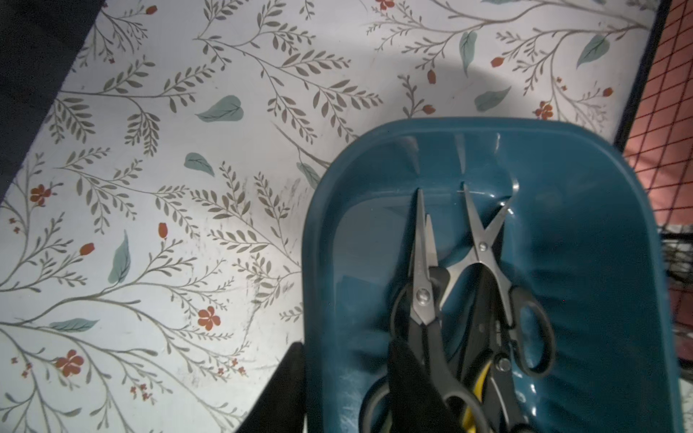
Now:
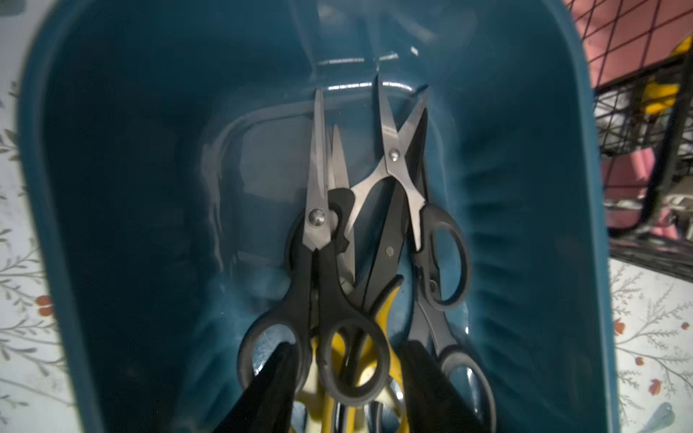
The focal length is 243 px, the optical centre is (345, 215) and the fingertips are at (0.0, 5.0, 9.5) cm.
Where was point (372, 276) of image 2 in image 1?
[467, 349]
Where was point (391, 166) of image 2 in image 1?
[480, 255]
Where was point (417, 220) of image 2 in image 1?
[507, 300]
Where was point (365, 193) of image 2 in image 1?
[458, 274]
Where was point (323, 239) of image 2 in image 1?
[429, 315]
